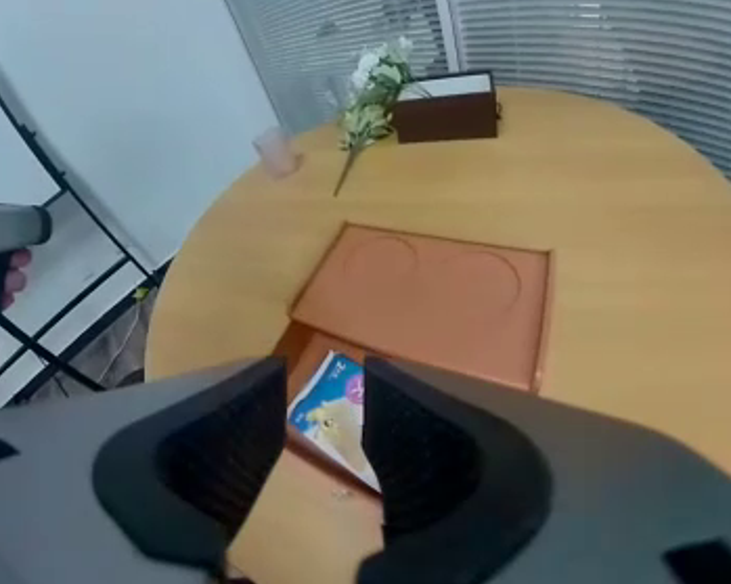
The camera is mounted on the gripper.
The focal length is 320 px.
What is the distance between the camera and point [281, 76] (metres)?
1.290m
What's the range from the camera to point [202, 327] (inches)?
18.3in
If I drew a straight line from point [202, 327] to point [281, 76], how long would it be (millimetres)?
1399mm
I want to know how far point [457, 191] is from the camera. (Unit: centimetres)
50.5cm
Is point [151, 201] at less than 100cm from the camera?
no
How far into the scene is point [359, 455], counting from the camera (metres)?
0.298m
